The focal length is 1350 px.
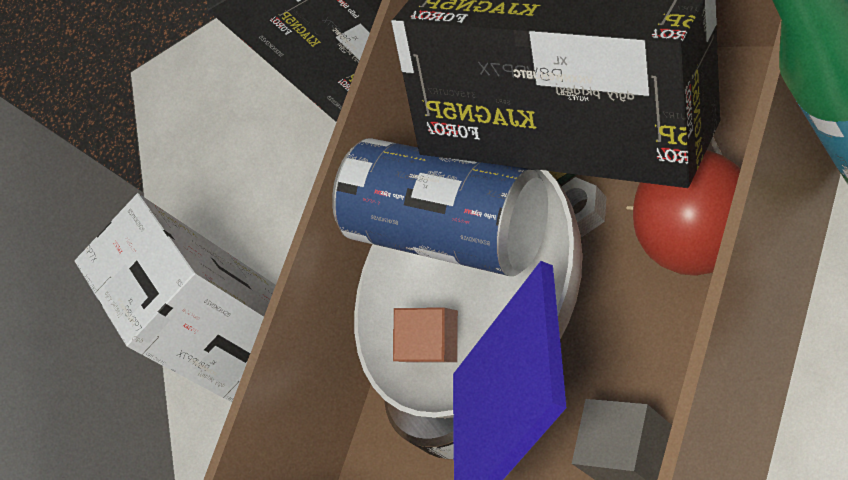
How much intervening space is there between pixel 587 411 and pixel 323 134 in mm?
382

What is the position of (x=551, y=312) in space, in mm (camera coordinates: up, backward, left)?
(-39, -721, -68)

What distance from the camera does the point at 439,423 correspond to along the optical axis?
0.856 metres

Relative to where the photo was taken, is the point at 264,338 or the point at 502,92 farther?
the point at 264,338

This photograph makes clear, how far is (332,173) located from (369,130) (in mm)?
47

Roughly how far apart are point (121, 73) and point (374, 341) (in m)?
2.135

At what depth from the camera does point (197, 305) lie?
33.58 inches

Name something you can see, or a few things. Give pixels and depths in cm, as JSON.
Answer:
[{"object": "block", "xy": [620, 441], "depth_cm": 77.9}, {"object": "box", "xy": [564, 84], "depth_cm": 75.1}]

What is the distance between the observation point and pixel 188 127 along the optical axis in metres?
1.174

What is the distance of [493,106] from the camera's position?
2.568ft

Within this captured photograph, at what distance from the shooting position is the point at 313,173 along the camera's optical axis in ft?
3.505

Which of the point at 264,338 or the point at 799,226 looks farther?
the point at 264,338

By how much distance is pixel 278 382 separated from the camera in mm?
866

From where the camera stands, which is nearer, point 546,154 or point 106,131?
point 546,154

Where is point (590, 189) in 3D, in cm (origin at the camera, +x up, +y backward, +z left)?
(3.4, -89.6, -11.1)

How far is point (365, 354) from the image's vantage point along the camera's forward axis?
0.867 m

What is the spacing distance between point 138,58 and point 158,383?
5.666 feet

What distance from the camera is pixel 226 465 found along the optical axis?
2.734 feet
